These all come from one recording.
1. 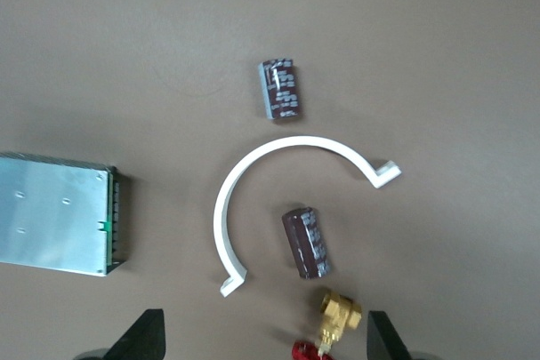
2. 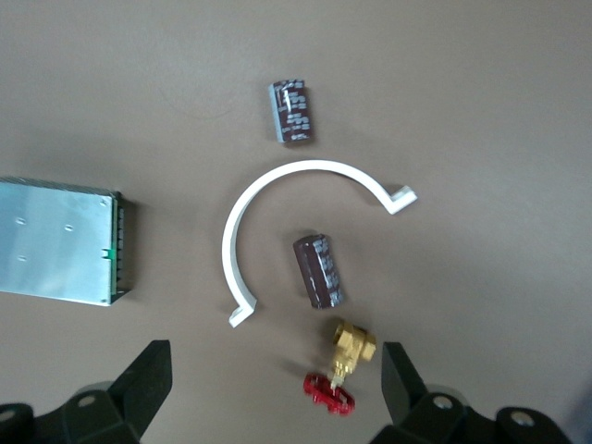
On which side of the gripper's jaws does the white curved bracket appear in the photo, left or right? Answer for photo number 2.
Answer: right
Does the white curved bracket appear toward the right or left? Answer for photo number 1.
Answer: right
